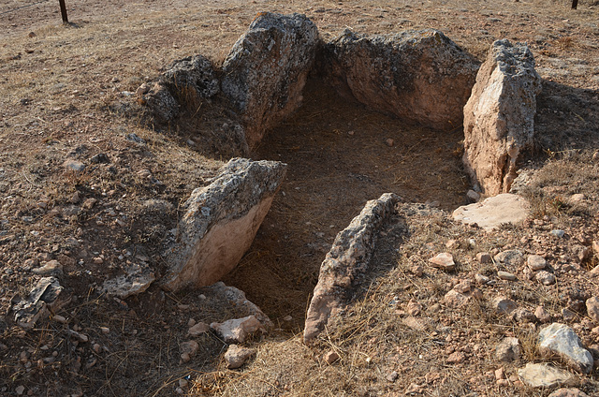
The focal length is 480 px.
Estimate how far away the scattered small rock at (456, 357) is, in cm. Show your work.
Endpoints: (446, 358), (465, 356)
Physical size ≈ 12.0 cm
Size in pixels = √((465 - 446)² + (358 - 356)²) = 19 px
Depth = focal length · physical size / size in pixels = 480 · 12.0 / 19 = 303.2 cm
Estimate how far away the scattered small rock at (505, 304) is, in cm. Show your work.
Endpoints: (491, 304), (516, 304)
Physical size ≈ 16.7 cm
Size in pixels = 516 - 491 = 25 px
Depth = focal length · physical size / size in pixels = 480 · 16.7 / 25 = 320.6 cm
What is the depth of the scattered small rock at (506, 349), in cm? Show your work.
Endpoints: (507, 337), (507, 361)
Physical size ≈ 15.2 cm
Size in pixels = 361 - 337 = 24 px
Depth = focal length · physical size / size in pixels = 480 · 15.2 / 24 = 304.0 cm
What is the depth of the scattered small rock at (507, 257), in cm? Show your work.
Endpoints: (494, 257), (524, 258)
Physical size ≈ 22.7 cm
Size in pixels = √((524 - 494)² + (258 - 257)²) = 30 px
Depth = focal length · physical size / size in pixels = 480 · 22.7 / 30 = 363.2 cm
